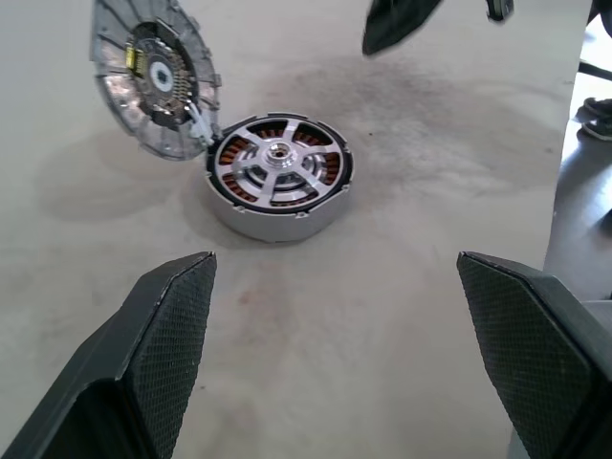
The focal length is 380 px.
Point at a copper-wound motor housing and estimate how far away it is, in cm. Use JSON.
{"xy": [278, 213], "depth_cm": 21.3}
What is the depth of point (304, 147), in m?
0.247
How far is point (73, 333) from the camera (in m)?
0.185
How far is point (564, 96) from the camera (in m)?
0.362
